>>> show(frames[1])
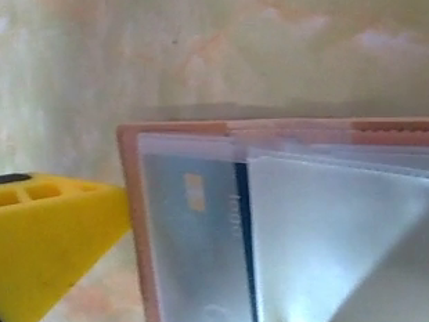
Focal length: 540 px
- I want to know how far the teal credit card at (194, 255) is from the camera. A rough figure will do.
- 17 centimeters.
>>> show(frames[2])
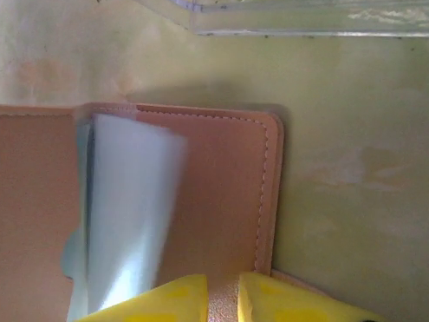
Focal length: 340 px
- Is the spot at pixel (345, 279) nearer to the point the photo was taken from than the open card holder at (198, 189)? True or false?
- True.
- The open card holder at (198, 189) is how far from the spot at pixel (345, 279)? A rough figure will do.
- 5 centimeters.
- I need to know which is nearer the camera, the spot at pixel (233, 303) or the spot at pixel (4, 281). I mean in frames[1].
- The spot at pixel (233, 303).
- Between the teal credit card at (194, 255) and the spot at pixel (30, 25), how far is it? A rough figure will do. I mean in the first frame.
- 15 centimeters.
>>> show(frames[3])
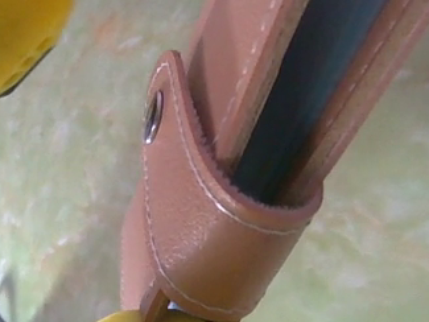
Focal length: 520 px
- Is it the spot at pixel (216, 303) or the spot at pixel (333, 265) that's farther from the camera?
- The spot at pixel (333, 265).
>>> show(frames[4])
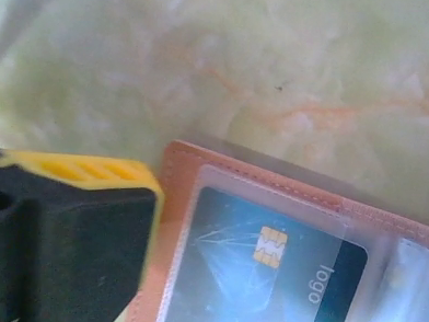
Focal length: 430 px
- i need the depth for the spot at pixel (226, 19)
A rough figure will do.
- 14 centimeters.
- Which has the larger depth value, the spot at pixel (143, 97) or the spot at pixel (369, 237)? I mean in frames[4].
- The spot at pixel (143, 97).
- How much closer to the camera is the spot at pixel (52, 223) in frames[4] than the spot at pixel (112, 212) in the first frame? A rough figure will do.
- 12 centimeters.
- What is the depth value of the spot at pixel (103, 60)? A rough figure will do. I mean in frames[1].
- 21 centimeters.
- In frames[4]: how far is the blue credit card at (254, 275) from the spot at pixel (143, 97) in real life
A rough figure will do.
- 7 centimeters.
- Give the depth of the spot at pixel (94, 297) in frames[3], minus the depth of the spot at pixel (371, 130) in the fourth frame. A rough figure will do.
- 25 centimeters.
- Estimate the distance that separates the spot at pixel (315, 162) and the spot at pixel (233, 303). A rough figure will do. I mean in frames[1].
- 5 centimeters.
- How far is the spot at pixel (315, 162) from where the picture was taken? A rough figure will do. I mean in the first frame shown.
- 13 centimeters.
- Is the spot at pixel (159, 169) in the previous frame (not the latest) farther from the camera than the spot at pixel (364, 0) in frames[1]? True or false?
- False.
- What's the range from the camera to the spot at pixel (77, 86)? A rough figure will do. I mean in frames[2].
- 15 centimeters.
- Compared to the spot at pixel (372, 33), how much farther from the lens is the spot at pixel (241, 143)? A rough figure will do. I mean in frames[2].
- 2 centimeters.
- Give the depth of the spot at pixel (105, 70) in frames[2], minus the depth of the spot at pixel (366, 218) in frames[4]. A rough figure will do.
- 2 centimeters.
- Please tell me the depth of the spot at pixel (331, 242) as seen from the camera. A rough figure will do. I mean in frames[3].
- 25 centimeters.
